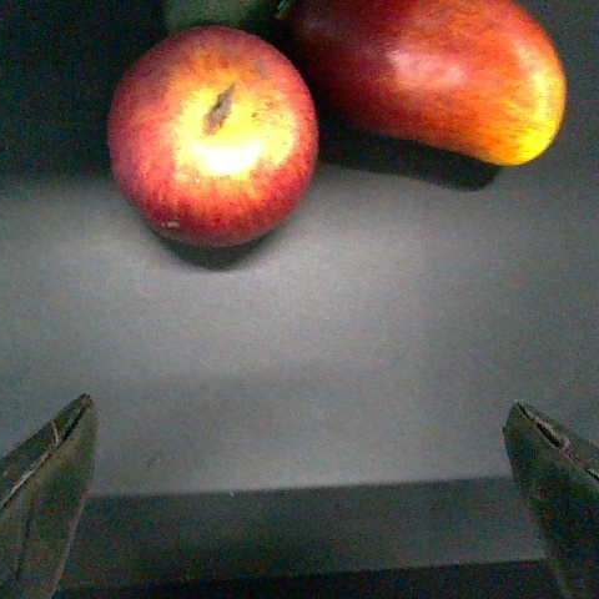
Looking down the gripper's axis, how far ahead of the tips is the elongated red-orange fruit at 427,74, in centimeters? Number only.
12.5
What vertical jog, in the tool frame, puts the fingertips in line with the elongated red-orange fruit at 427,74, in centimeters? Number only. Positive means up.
5.2
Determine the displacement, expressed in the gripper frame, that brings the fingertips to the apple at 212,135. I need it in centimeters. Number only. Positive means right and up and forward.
(-2.3, 3.8, 8.7)
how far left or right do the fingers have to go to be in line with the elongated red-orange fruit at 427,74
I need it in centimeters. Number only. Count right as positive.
5.3
